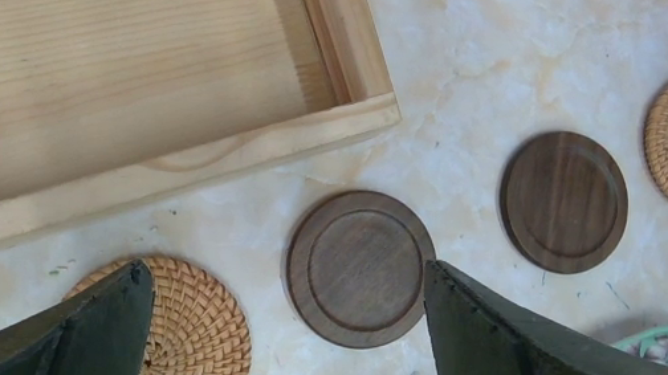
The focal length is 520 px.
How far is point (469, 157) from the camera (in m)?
0.318
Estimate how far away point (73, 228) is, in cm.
27.1
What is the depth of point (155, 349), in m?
0.272
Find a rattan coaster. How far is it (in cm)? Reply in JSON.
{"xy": [194, 373], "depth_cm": 27.5}
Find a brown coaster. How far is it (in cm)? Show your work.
Pixel: (359, 253)
Edge pixels: (344, 345), (372, 192)
Apparent size = √((372 - 344)² + (345 - 192)²) = 156 px
Real size ≈ 8.8 cm
Depth = focal length × real size / apparent size = 520 × 8.8 / 156 = 29.3 cm
